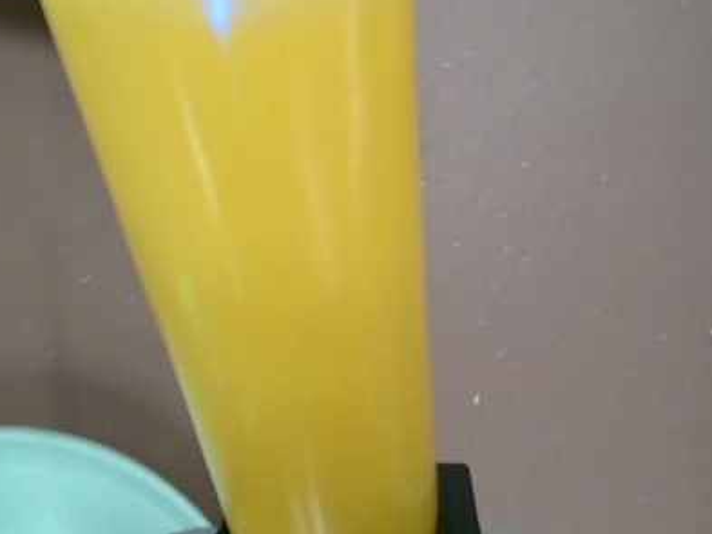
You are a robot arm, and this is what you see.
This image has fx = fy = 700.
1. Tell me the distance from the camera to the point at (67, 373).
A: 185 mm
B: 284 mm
B
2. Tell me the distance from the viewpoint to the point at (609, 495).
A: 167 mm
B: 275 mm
B
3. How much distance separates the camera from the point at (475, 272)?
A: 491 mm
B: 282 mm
B
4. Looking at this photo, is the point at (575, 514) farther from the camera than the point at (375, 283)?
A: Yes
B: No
A
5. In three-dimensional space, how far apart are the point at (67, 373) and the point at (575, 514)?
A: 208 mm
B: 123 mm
A
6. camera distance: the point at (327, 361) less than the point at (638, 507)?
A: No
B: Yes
B
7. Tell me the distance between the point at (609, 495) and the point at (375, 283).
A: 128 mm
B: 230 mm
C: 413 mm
B
